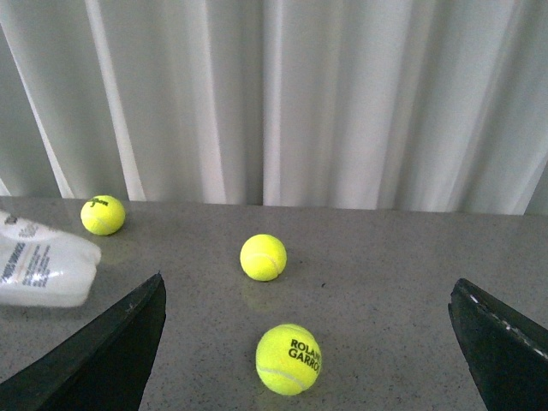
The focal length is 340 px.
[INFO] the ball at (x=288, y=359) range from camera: 32.8 cm
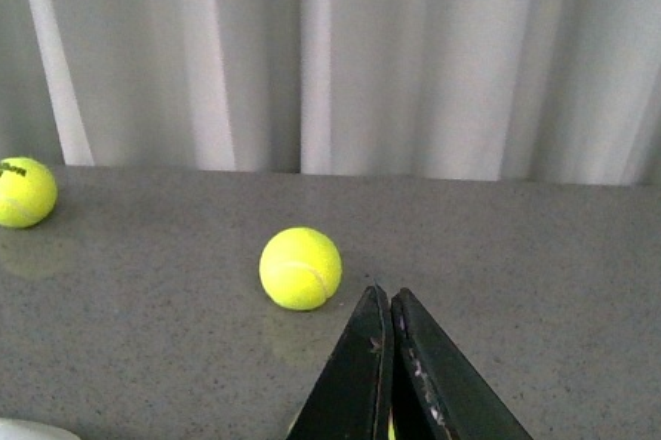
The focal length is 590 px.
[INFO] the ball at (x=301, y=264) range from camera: 46.1 cm
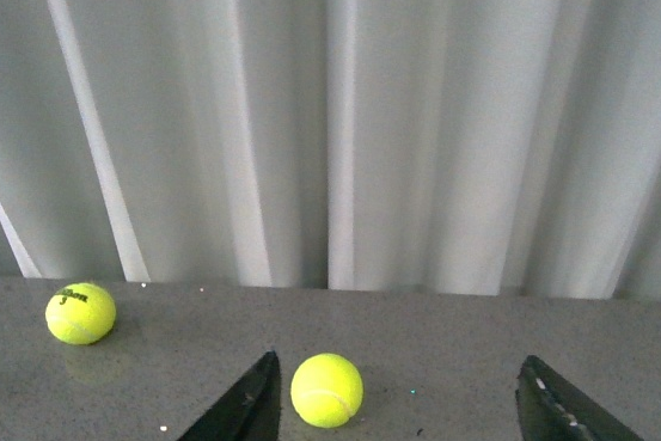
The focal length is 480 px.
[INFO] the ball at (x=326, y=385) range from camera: 42.1 cm
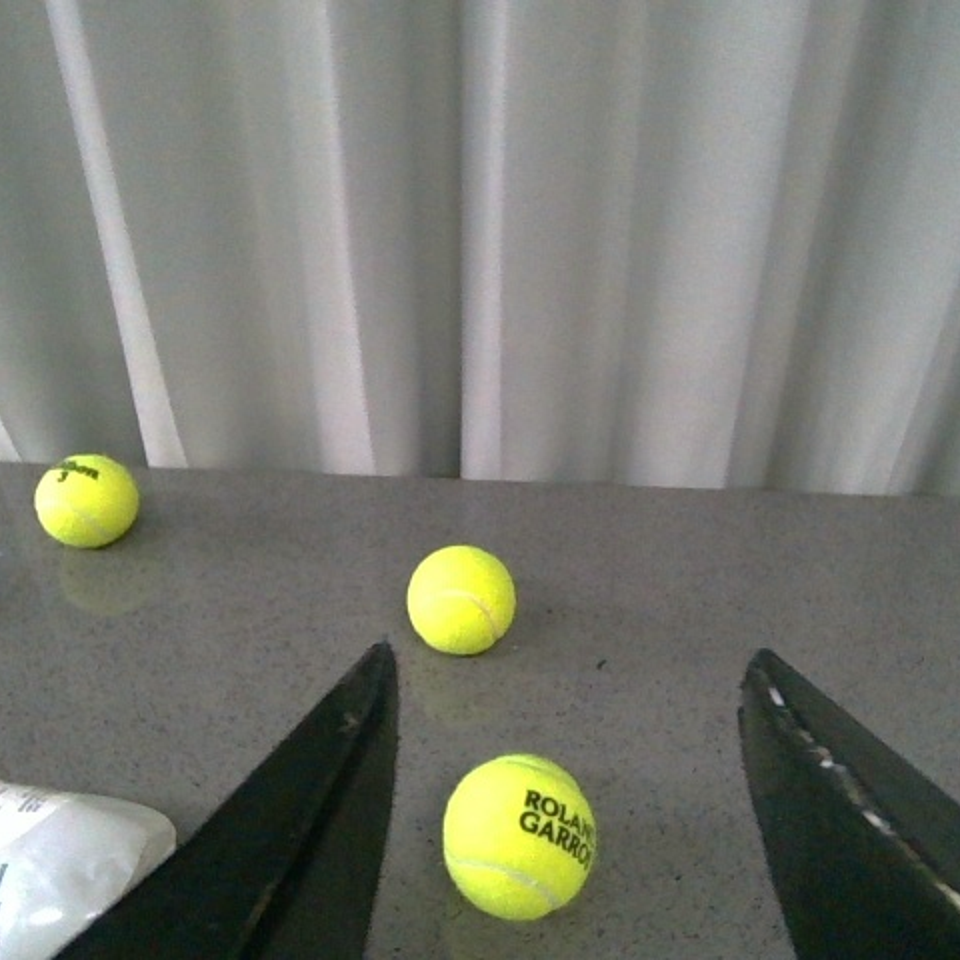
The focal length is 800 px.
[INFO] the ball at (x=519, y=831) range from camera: 33.0 cm
